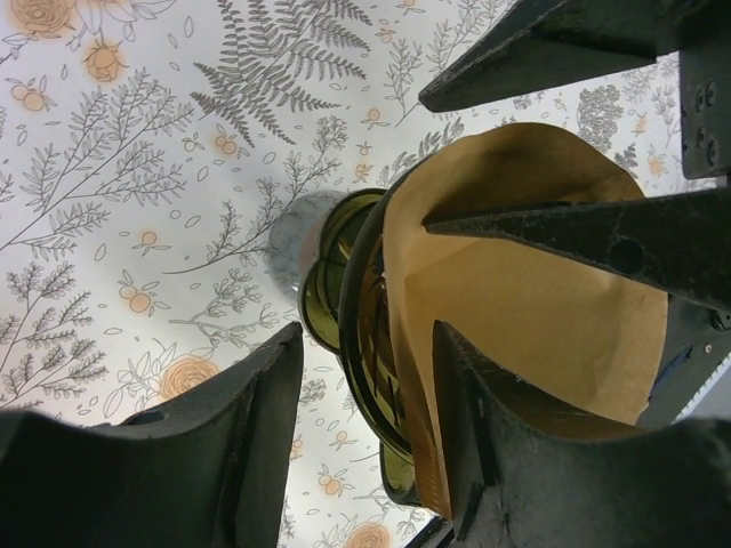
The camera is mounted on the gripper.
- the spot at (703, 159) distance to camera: 12.4cm
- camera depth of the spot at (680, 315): 46.1cm
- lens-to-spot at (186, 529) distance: 6.2cm
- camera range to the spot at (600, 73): 14.1cm
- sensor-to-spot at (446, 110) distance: 16.0cm
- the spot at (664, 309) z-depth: 13.7cm
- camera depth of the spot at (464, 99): 15.1cm
